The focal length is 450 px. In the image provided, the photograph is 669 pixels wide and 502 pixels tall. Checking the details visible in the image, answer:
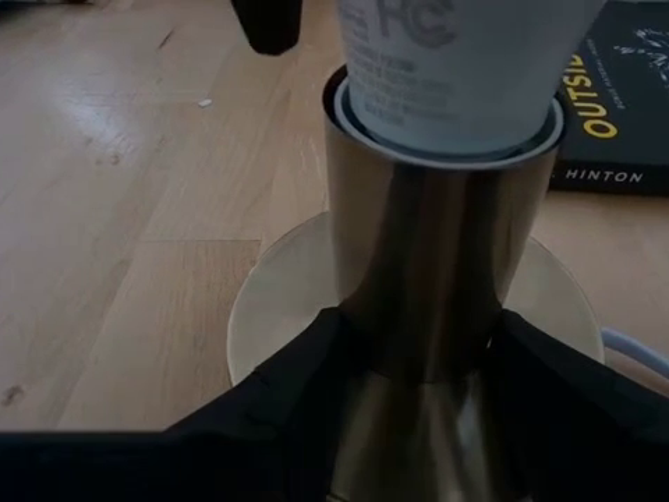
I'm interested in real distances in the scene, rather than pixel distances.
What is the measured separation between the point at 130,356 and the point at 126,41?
23.9cm

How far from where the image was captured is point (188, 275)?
6.06 inches

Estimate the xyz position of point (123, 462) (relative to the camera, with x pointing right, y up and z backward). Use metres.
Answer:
(-0.017, -0.017, -0.037)

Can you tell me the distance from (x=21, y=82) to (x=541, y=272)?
0.925ft

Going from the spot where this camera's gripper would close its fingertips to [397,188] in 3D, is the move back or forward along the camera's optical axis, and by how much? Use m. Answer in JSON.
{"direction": "back", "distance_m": 0.042}

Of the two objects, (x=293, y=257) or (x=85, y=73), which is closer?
(x=293, y=257)

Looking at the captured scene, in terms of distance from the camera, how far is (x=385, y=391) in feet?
0.331

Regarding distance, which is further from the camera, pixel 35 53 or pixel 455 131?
pixel 35 53

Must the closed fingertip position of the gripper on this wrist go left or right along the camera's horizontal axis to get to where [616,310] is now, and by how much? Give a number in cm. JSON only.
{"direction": "right", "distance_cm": 7.0}

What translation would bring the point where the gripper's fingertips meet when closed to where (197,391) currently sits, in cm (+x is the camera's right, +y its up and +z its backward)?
(-5.7, -1.8, -1.7)

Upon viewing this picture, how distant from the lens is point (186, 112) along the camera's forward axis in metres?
0.231

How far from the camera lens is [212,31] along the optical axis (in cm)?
30.2

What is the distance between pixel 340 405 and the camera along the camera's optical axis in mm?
97

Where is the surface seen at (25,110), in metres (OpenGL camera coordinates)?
(-0.152, 0.069, -0.236)

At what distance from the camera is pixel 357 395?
101mm

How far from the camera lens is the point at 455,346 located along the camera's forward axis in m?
0.091

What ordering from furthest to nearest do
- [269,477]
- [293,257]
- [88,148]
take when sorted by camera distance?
1. [88,148]
2. [293,257]
3. [269,477]

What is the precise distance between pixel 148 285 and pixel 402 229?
108 mm

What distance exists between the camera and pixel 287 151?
203 millimetres

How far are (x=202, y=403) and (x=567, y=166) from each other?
148 mm

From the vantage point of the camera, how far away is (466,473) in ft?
0.304

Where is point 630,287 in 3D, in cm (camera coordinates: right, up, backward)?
(9.9, -1.2, -14.2)

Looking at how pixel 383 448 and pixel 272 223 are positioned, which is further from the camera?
pixel 272 223

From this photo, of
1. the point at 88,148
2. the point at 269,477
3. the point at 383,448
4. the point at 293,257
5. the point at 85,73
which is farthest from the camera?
the point at 85,73

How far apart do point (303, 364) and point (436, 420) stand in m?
0.039

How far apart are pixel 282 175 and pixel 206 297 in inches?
2.61

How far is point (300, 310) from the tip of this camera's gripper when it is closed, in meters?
0.030
